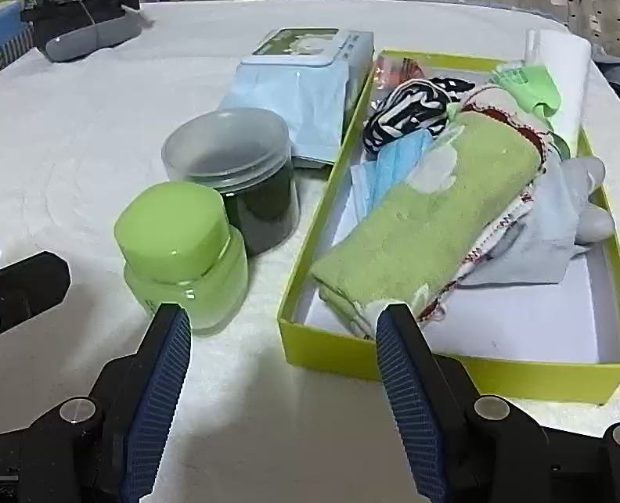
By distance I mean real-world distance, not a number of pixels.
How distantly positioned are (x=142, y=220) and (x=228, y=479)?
11.7 centimetres

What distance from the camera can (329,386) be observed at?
0.677ft

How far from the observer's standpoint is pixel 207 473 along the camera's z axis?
7.07 inches

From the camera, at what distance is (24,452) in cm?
6.5

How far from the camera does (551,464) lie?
0.072 meters

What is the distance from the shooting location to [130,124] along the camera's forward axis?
1.271 feet

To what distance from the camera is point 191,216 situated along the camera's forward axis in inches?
8.03

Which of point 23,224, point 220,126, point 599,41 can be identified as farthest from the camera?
point 599,41

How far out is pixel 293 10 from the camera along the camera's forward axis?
22.10 inches

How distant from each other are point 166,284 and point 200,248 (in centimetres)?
2.5

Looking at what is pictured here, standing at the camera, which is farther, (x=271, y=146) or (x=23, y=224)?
(x=23, y=224)

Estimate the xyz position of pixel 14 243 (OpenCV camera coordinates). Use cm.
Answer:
(-20.2, -0.1, 28.7)

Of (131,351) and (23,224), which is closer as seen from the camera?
(131,351)

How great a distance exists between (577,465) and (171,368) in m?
0.085

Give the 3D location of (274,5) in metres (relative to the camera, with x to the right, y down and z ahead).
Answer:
(-0.045, -0.328, 0.584)

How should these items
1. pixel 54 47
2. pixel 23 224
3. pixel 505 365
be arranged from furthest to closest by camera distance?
pixel 54 47
pixel 23 224
pixel 505 365

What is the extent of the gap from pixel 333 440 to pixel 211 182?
130 mm

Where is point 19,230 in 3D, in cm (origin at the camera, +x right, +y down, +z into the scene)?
(-20.4, -1.0, 29.8)

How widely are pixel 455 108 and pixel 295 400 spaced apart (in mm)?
208

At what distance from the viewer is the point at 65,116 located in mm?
415

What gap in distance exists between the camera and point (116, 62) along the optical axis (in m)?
0.499

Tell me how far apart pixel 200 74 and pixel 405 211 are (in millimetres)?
330

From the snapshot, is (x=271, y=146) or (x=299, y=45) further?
(x=299, y=45)
